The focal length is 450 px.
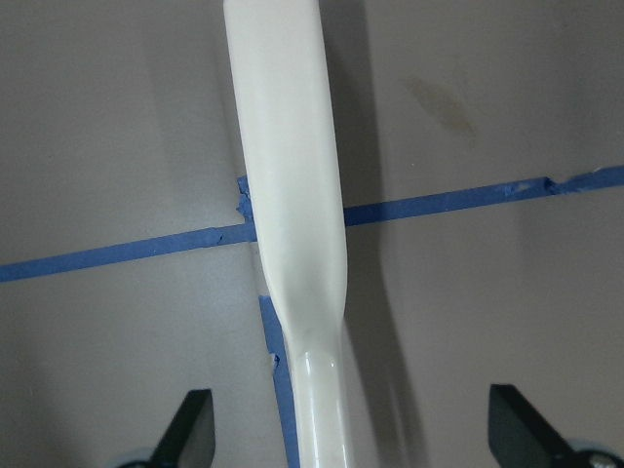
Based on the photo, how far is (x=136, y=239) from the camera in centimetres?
25.4

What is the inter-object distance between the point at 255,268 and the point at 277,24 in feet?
0.414

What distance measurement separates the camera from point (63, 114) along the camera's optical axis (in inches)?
9.76

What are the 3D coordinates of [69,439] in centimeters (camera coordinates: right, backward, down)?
(-15.0, -27.6, 12.6)

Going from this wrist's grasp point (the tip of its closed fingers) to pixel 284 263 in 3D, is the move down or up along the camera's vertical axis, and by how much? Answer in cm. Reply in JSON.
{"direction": "up", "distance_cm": 4.5}

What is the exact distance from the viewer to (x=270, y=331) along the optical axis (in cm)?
25.5

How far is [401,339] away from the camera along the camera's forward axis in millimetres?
249

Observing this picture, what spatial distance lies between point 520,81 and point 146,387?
26.4 centimetres

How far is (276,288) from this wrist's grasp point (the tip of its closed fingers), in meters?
0.057

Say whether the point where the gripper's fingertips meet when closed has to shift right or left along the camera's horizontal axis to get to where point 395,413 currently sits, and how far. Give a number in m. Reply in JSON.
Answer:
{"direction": "right", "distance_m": 0.034}

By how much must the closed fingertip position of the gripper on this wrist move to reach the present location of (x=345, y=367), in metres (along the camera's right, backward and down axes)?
(0.006, -0.094, 0.017)

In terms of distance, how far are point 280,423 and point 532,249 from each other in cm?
17.0

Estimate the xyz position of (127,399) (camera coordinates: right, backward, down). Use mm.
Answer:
(-111, -269, 98)

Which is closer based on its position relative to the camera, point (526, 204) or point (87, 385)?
point (526, 204)

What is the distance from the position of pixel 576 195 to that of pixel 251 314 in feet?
0.599

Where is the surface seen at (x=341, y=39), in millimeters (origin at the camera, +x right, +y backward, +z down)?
(14, -230, -99)

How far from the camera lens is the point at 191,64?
238 mm

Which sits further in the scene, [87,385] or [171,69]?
[87,385]

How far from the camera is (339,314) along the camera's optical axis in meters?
0.197

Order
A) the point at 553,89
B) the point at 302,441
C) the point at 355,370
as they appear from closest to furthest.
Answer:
1. the point at 302,441
2. the point at 553,89
3. the point at 355,370

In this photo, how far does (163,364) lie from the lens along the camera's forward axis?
0.263 metres

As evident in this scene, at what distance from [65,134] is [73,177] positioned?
2.4cm

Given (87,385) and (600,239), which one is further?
(87,385)

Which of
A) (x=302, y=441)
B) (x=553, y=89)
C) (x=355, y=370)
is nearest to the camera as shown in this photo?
(x=302, y=441)

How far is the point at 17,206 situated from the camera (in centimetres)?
25.8

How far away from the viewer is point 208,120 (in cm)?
24.1

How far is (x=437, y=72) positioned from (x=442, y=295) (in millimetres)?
116
